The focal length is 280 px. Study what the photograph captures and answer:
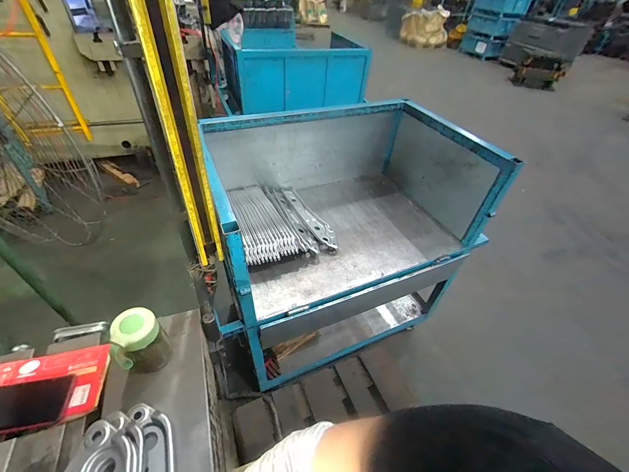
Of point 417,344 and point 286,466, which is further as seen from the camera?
point 417,344

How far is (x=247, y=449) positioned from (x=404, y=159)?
1.525 meters

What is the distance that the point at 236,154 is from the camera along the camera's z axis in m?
1.255

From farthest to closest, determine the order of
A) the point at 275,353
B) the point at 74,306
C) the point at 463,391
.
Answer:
the point at 74,306 → the point at 463,391 → the point at 275,353

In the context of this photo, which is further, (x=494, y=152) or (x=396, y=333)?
(x=396, y=333)

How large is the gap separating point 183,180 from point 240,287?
1.188ft

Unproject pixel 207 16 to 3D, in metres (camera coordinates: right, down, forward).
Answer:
(-0.797, -1.643, 2.121)

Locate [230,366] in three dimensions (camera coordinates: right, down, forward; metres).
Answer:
(-0.458, 0.708, 1.541)

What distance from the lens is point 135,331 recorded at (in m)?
0.467

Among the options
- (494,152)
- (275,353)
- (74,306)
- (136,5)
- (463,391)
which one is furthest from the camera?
(74,306)

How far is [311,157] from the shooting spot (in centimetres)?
142.2

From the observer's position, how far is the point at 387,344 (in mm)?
1592

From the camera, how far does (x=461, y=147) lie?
1167 millimetres

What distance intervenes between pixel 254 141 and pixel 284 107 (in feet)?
3.987

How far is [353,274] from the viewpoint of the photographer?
1.091 m

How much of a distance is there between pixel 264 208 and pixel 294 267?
0.287 metres

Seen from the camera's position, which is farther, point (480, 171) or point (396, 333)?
point (396, 333)

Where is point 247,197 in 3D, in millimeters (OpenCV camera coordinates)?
(-296, -173, 1261)

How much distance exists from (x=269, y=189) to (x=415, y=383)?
130.6 centimetres

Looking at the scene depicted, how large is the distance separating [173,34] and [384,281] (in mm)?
970

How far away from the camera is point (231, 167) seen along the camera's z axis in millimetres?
1275

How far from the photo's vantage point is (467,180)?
1159mm

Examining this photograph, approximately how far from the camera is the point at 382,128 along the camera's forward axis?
4.959 feet
